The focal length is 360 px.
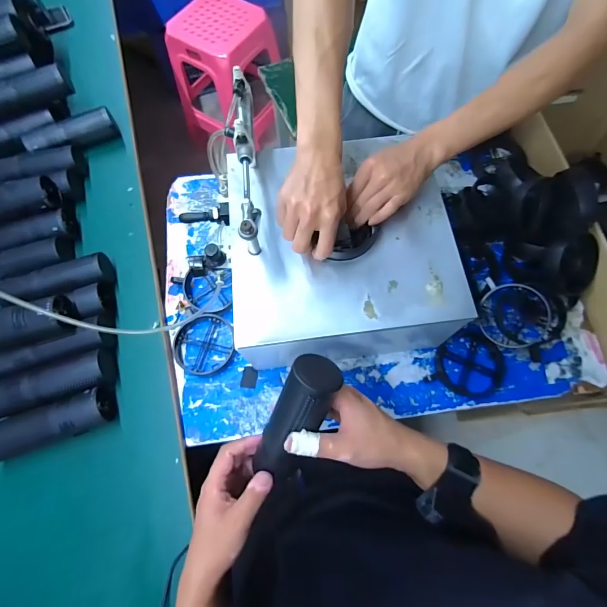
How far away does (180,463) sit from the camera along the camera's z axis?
20.97 inches

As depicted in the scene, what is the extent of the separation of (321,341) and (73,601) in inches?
18.97

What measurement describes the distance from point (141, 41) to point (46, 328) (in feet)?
5.348

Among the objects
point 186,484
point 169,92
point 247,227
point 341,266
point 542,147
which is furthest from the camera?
point 169,92

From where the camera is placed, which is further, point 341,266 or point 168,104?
point 168,104

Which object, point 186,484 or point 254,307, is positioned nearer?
point 254,307

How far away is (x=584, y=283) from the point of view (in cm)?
59.4

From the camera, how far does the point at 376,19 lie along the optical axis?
579 millimetres

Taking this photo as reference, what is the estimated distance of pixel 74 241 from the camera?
66.7cm

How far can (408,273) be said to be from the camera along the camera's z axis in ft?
1.521

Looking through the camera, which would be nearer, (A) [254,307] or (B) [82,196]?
(A) [254,307]

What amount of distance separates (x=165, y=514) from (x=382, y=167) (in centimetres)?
55.5

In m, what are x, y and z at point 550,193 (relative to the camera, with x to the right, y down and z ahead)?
(0.395, -0.176, 0.560)

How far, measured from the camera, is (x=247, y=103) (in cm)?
51.0

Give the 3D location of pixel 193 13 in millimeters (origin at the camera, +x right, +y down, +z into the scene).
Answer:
(-398, -1050, 1312)

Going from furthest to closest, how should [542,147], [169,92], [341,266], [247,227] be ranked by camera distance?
[169,92]
[542,147]
[341,266]
[247,227]

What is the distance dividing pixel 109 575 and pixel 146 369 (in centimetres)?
27.6

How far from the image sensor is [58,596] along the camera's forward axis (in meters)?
0.498

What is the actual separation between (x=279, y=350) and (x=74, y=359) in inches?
11.95

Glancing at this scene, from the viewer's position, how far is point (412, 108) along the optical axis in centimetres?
64.4

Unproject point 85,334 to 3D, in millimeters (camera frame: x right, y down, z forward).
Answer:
(-323, 46, 551)

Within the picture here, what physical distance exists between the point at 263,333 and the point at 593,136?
44.27 inches

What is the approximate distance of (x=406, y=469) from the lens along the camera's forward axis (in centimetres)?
37.7
